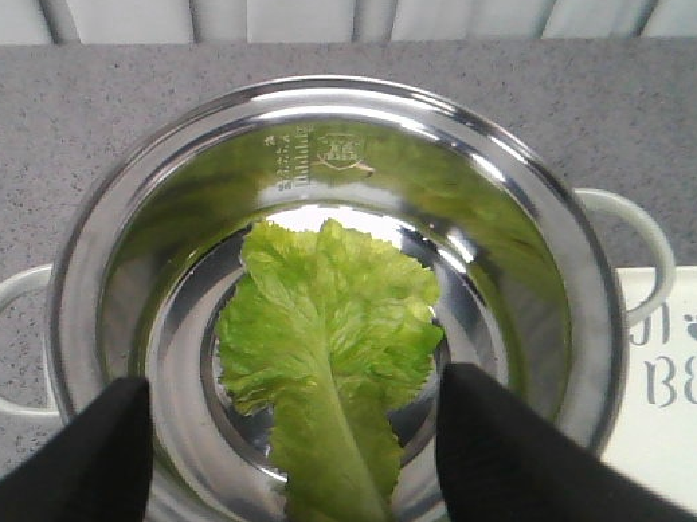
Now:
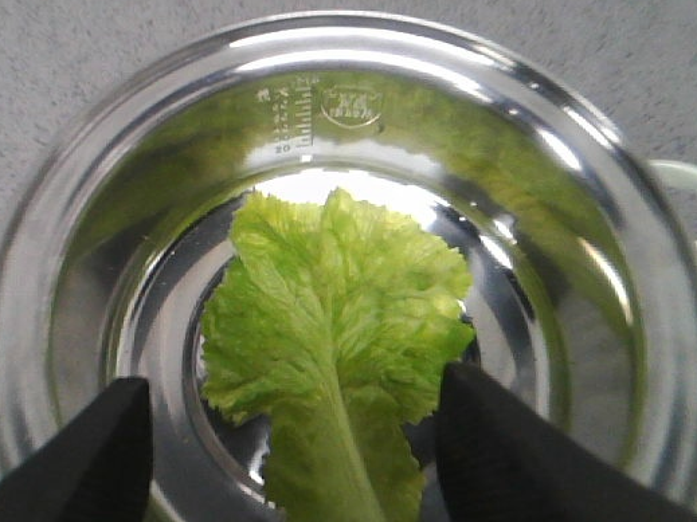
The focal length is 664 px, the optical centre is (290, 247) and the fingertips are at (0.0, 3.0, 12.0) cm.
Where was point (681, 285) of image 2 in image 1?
[596, 277]
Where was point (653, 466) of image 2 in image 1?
[573, 411]
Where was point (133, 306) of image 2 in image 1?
[159, 315]
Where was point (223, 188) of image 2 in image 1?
[235, 220]
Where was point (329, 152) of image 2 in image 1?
[323, 191]
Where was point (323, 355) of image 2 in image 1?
[318, 349]
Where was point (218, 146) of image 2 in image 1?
[231, 185]
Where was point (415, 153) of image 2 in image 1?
[393, 191]
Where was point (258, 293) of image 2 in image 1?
[264, 303]
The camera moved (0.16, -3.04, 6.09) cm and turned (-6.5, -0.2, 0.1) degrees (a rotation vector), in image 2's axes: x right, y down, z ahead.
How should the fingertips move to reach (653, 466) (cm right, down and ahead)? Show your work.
Match in image 1: (573, 411)
Lens distortion: small
With the camera's turn undone = (573, 411) rotated by (6.5, 0.2, -0.1) degrees = (570, 333)
Parallax in y = 333 − 466 = -133 px
Pixels from centre = 333 − 247 = 86 px
Depth = (focal length × move down − pixels from centre × move ahead) / parallax = (664 × (-3.04) − 86 × 6.09) / (-133) = (-2018.56 − 523.74) / (-133) = -2542.3 / (-133) = 19.1 cm
Right of the camera = (x − centre x) × depth / focal length = (653 − 290) × 19.1 / 664 = 10.4 cm
Down from the camera = (y − centre y) × depth / focal length = (466 − 247) × 19.1 / 664 = 6.3 cm
From the fingertips = (right, down, depth) − fingertips = (10.4, 6.3, 19.1) − (0.0, 3.0, 12.0) = (10.4, 3.3, 7.1) cm
Between the fingers? no
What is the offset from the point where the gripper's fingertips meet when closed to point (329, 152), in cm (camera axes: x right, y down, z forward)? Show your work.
Match in image 1: (323, 191)
Lens distortion: small
With the camera's turn undone = (323, 191) rotated by (6.5, 0.2, -0.1) degrees = (326, 114)
Parallax in y = 114 − 152 = -38 px
Pixels from centre = 114 − 247 = -133 px
Depth = (focal length × move down − pixels from centre × move ahead) / parallax = (664 × (-3.04) − (-133) × 6.09) / (-38) = (-2018.56 − (-809.97)) / (-38) = -1208.59 / (-38) = 31.8 cm
Right of the camera = (x − centre x) × depth / focal length = (329 − 290) × 31.8 / 664 = 1.9 cm
Down from the camera = (y − centre y) × depth / focal length = (152 − 247) × 31.8 / 664 = -4.5 cm
From the fingertips = (right, down, depth) − fingertips = (1.9, -4.5, 31.8) − (0.0, 3.0, 12.0) = (1.9, -7.5, 19.8) cm
Between the fingers? no
